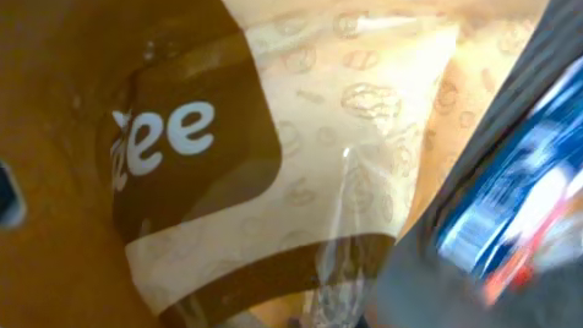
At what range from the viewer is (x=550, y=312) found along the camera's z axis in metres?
0.414

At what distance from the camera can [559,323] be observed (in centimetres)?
40.7

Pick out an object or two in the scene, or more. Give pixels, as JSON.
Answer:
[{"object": "blue box", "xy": [544, 179]}]

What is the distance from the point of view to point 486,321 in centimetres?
45.7

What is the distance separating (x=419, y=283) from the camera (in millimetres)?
506
